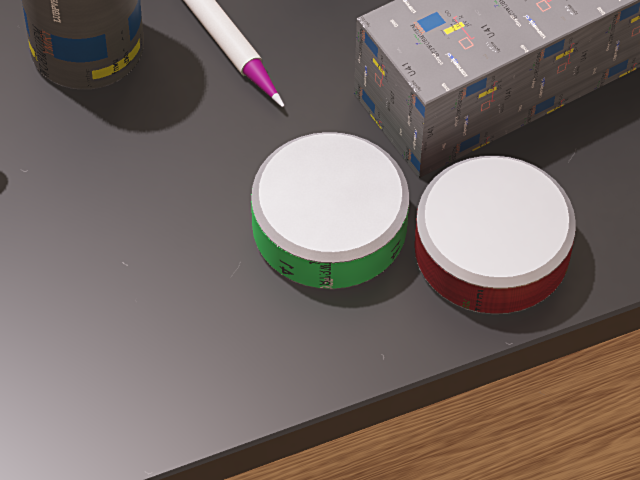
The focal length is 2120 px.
Give me the depth of the can located at [494, 234].
1.13 metres
Camera distance of the surface at [617, 30]?
1.19 metres
Does the gap between the lens and the surface at [330, 154] exceed 0.87 metres?
yes
How far back from the lens is the surface at [371, 197]?
1.14 metres
Determine the distance from the surface at [617, 30] to the can located at [494, 234].
0.15 metres
Give me the range from the camera to the surface at [470, 52].
1.15 metres
How far back from the lens is the surface at [425, 60]?
1.15 metres
